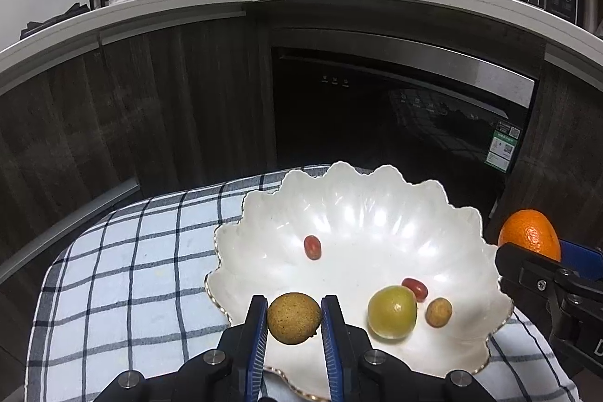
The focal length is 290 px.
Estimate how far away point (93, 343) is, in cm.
23.5
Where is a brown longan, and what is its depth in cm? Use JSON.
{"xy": [293, 318], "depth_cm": 10.6}
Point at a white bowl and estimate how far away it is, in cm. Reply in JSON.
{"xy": [367, 204], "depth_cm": 34.8}
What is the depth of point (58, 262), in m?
0.313
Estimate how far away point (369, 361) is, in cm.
7.5
